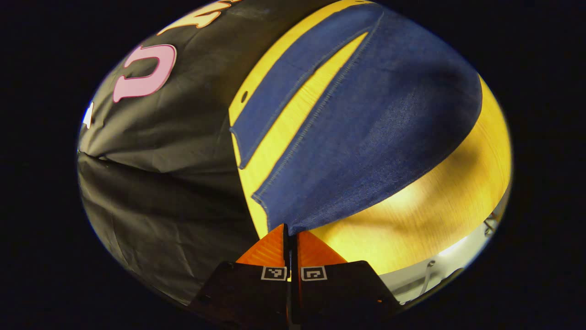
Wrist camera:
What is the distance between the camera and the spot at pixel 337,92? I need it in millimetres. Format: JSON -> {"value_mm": 171}
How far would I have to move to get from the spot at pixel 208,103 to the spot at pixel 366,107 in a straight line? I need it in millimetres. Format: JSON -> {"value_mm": 632}
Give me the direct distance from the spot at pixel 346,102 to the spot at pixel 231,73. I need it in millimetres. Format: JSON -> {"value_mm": 540}
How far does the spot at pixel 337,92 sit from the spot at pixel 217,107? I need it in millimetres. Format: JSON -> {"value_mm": 589}
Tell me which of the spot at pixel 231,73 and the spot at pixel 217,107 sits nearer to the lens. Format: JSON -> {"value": "spot at pixel 231,73"}
